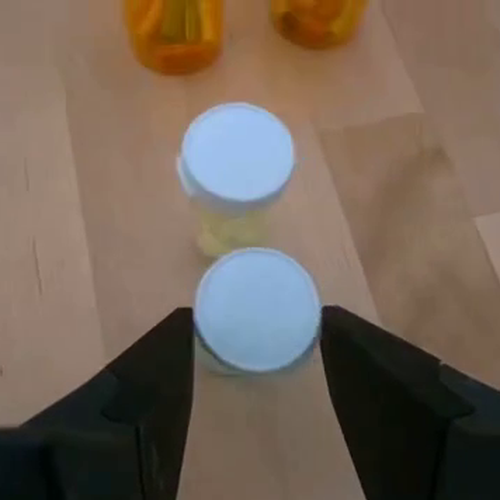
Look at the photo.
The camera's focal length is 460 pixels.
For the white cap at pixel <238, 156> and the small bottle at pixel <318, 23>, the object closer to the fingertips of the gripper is the white cap.
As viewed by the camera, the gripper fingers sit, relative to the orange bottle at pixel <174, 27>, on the right.
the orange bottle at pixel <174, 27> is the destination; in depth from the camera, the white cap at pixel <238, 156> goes farther
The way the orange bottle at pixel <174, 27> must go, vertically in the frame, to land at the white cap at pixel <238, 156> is down.
